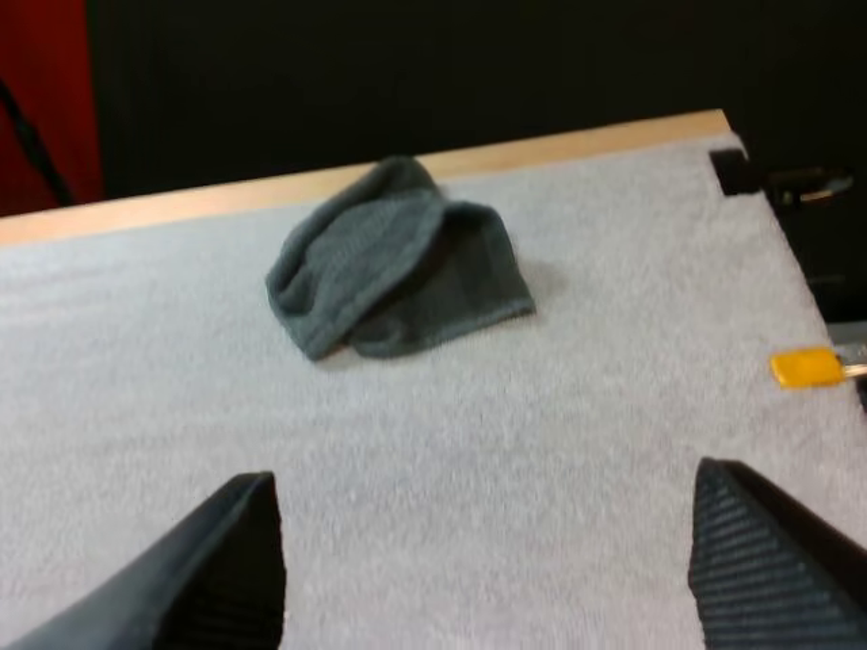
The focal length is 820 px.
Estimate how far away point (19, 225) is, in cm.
72.5
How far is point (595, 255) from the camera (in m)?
0.59
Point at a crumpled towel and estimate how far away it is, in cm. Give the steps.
Pixel: (392, 257)
Opposite edges: (270, 301), (502, 221)
Size in the image = sqrt((502 - 270)**2 + (301 - 221)**2) = 245 px
Actual size ~ 17.4 cm
Depth = focal length * actual size / size in the image = 820 * 17.4 / 245 = 58.2 cm
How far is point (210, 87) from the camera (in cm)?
116.0
